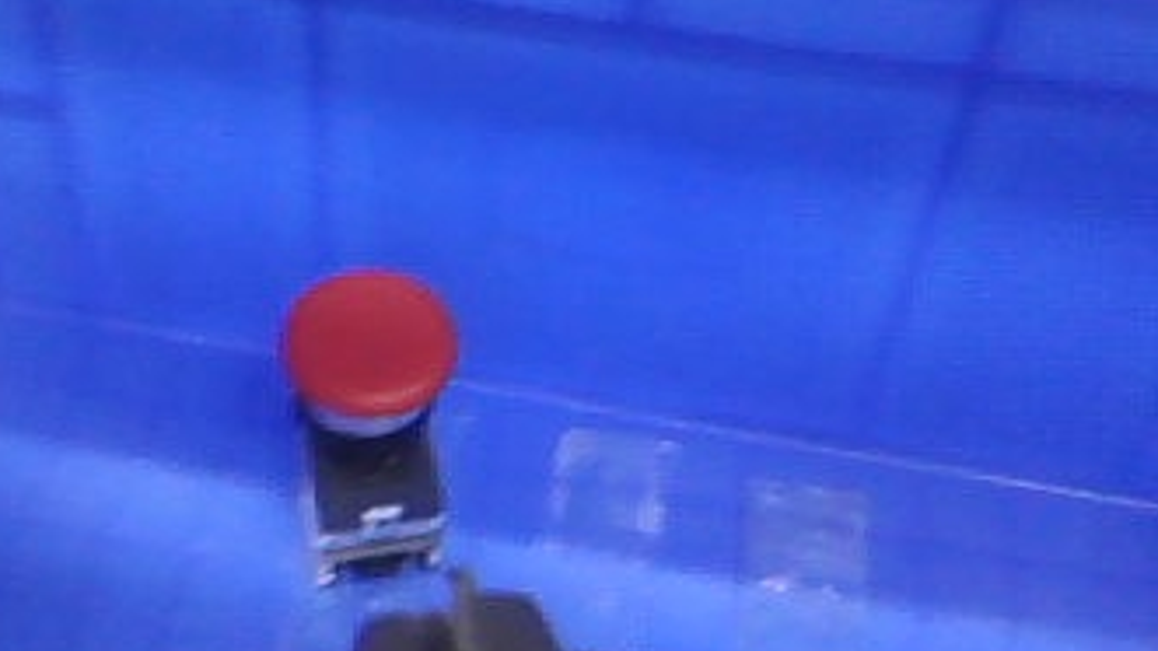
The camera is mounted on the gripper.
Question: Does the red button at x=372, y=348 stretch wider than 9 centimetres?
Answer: Nope

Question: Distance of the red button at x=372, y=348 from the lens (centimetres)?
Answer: Around 34.9 centimetres.

